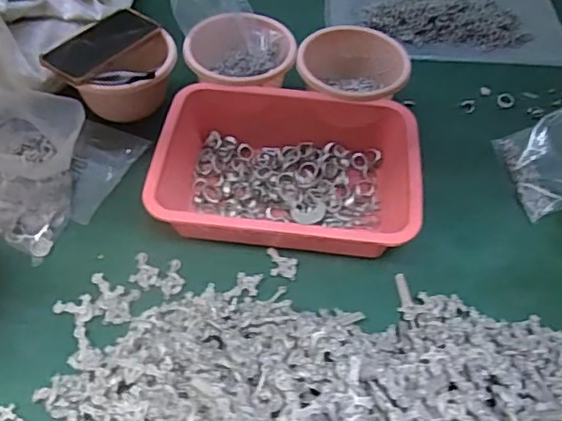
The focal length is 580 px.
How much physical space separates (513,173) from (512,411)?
403 mm

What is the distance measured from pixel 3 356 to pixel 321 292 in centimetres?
34.1

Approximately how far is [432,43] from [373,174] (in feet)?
1.083

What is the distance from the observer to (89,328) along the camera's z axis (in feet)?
1.994

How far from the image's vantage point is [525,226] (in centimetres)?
72.6

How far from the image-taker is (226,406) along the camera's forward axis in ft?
1.469

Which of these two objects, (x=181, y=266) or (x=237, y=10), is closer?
(x=181, y=266)

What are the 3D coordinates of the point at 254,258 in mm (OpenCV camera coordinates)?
(-32, 56, 678)

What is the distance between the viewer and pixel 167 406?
0.494 m

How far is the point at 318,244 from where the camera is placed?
683 mm

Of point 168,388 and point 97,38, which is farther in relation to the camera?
point 97,38

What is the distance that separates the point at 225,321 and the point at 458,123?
0.476 m

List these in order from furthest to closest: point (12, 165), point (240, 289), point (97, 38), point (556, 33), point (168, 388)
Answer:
point (556, 33), point (97, 38), point (12, 165), point (240, 289), point (168, 388)

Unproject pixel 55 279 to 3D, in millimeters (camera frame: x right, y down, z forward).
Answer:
(-254, 78, 651)

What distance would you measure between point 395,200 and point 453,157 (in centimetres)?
14.8

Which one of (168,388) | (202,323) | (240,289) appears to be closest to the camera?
(168,388)

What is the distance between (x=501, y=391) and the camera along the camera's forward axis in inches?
19.45

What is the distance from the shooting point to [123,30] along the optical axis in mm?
921

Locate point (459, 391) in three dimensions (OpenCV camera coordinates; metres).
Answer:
(0.133, 0.135, 0.431)

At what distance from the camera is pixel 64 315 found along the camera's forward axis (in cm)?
61.9

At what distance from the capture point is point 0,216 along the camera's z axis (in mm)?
666

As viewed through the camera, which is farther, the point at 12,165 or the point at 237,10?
the point at 237,10

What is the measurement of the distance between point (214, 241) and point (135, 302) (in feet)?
0.383
